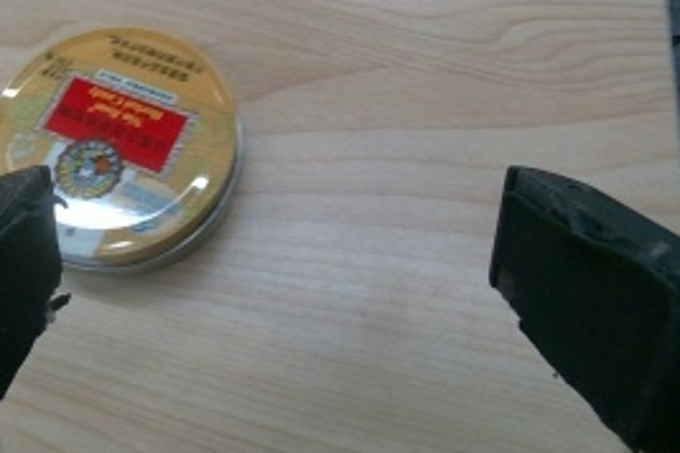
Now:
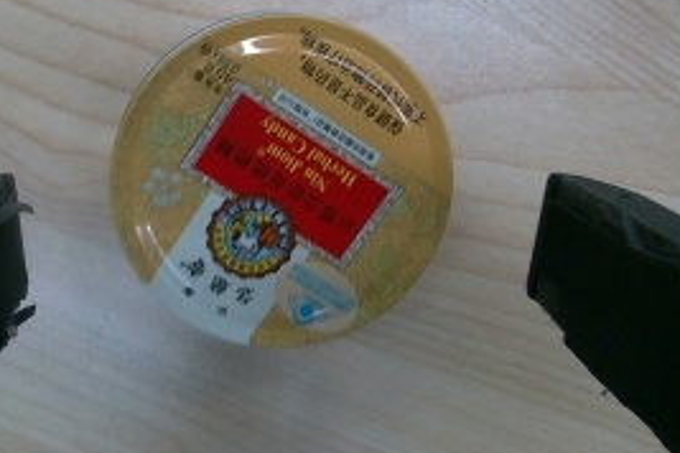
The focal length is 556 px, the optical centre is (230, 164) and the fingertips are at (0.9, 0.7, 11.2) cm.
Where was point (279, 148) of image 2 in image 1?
[103, 105]
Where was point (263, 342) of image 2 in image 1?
[106, 253]
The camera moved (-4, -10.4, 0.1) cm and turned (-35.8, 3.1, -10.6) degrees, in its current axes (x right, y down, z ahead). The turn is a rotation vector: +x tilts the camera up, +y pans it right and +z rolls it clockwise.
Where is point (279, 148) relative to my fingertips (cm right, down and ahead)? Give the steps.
In image 1: (103, 105)
Lens distortion: small
Corrected for the turn = (103, 105) rotated by (35.8, -3.1, 10.6) degrees = (77, -378)
Shift in y = -378 - 148 = -526 px
Pixels from centre = -378 - 164 = -542 px
Depth = (focal length * move down - pixels from centre * move ahead) / shift = (556 * (-10.4) - (-542) * 0.1) / (-526) = (-5782.4 - (-54.2)) / (-526) = -5728.2 / (-526) = 10.9 cm
Right of the camera = (x - centre x) * depth / focal length = (279 - 230) * 10.9 / 556 = 1.0 cm
Down from the camera = (y - centre y) * depth / focal length = (148 - 164) * 10.9 / 556 = -0.3 cm
From the fingertips = (right, down, depth) - fingertips = (1.0, -0.3, 10.9) - (0.9, 0.7, 11.2) = (0.1, -1.0, -0.3) cm
If I closed now, would that point be between the fingertips? maybe
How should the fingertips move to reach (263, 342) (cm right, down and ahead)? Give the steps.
In image 1: (106, 253)
Lens distortion: small
Corrected for the turn = (106, 253) rotated by (35.8, -3.1, 10.6) degrees = (76, -148)
Shift in y = -148 - 342 = -490 px
Pixels from centre = -148 - 164 = -312 px
Depth = (focal length * move down - pixels from centre * move ahead) / shift = (556 * (-10.4) - (-312) * 0.1) / (-490) = (-5782.4 - (-31.2)) / (-490) = -5751.2 / (-490) = 11.7 cm
Right of the camera = (x - centre x) * depth / focal length = (263 - 230) * 11.7 / 556 = 0.7 cm
Down from the camera = (y - centre y) * depth / focal length = (342 - 164) * 11.7 / 556 = 3.7 cm
From the fingertips = (right, down, depth) - fingertips = (0.7, 3.7, 11.7) - (0.9, 0.7, 11.2) = (-0.2, 3.0, 0.5) cm
If I closed now, would that point be between the fingertips? no
